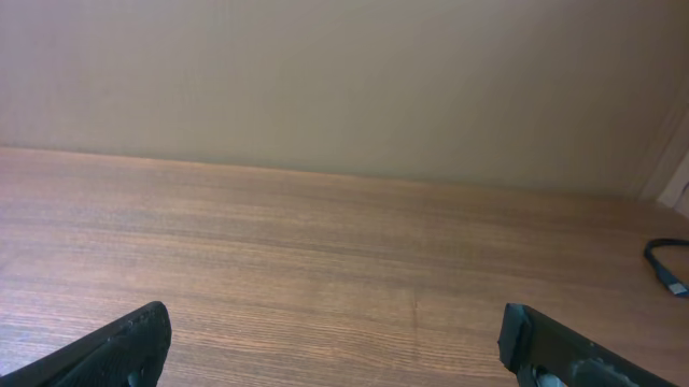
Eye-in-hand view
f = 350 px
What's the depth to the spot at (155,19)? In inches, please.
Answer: It's 21.9 in away.
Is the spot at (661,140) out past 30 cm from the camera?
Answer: yes
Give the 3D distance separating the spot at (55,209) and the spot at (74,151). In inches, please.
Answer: My estimate is 9.6 in.
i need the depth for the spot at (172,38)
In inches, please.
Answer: Somewhere near 22.3 in.
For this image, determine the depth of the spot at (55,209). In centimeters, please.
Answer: 47.8 cm, roughly.
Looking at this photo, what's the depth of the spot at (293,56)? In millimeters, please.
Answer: Approximately 567 mm.
